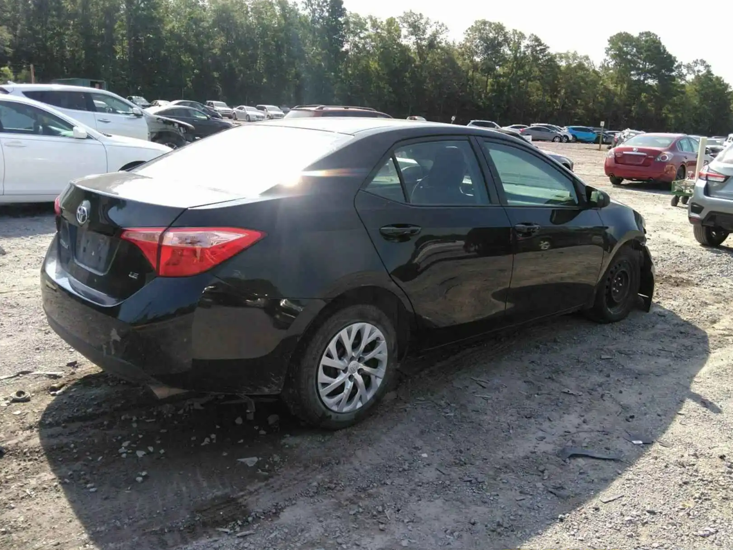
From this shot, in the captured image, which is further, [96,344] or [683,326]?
[683,326]

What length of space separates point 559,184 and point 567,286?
2.55ft

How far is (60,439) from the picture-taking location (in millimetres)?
3391

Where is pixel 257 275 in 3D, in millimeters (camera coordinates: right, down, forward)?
(-507, 2, 3078)

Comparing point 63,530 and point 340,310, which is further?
point 340,310

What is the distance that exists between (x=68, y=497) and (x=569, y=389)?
9.89 feet

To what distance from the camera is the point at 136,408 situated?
373 cm

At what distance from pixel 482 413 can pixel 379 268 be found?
3.76 ft

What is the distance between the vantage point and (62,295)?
135 inches

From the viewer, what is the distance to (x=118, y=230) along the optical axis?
3171 mm

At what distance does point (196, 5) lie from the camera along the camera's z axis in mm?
78077

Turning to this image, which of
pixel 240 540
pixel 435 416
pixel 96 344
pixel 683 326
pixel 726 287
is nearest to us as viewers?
pixel 240 540

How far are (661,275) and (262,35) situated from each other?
7476cm

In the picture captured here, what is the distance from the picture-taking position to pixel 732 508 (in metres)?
3.06

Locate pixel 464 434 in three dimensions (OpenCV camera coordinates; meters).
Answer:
(0.55, 0.90, 3.67)

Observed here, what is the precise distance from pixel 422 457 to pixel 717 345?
321 centimetres

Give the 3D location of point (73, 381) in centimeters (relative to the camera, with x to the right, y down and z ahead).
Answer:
(-178, 64, 404)

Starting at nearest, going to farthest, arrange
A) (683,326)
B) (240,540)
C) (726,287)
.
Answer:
1. (240,540)
2. (683,326)
3. (726,287)

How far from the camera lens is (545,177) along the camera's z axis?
4.82 metres

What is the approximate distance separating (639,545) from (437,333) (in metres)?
1.63

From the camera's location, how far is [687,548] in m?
2.78

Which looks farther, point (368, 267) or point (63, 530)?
point (368, 267)

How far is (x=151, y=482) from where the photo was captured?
10.1 feet
